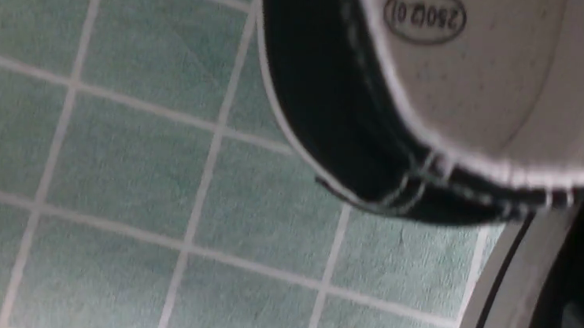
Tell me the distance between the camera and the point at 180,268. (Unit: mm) 240
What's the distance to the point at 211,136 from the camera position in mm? 239
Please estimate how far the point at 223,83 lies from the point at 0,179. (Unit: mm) 78
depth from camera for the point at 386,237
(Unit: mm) 243
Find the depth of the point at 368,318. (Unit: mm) 243
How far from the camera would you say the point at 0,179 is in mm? 236
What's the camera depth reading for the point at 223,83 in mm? 239
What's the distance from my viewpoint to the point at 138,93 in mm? 238
